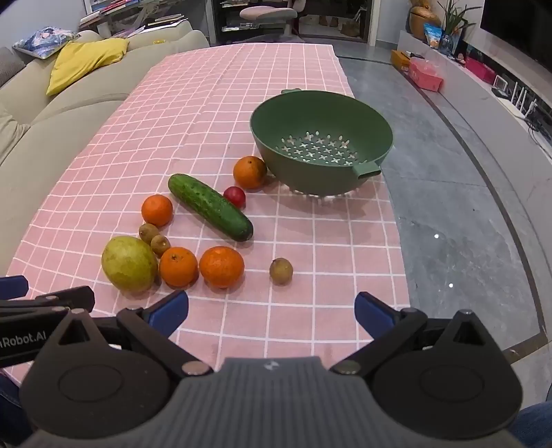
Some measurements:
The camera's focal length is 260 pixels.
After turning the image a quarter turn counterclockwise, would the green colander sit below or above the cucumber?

above

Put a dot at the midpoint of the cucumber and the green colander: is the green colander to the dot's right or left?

right

